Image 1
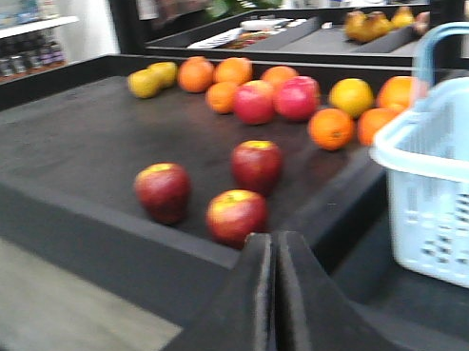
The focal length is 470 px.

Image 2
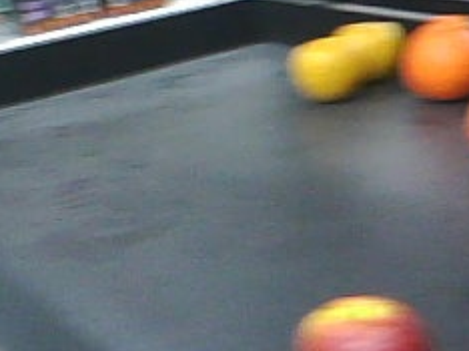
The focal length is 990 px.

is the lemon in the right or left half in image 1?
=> left
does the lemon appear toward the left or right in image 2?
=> right
